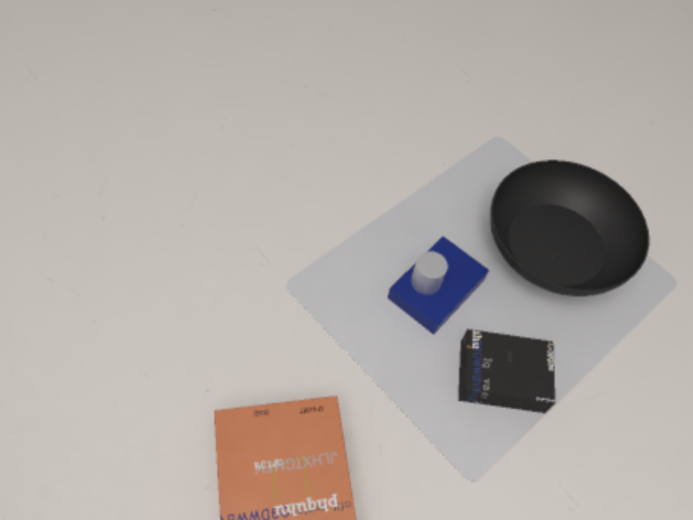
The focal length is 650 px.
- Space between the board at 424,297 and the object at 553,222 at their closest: 1.5 cm
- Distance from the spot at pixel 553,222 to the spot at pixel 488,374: 17.8 cm
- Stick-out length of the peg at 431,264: 2.6 cm
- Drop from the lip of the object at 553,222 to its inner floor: 3.3 cm
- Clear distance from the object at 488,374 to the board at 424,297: 2.0 cm
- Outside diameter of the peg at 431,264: 2.5 cm
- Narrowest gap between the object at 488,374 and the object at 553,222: 4.1 cm
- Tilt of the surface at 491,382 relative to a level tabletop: 0°
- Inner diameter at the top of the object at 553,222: 13.3 cm
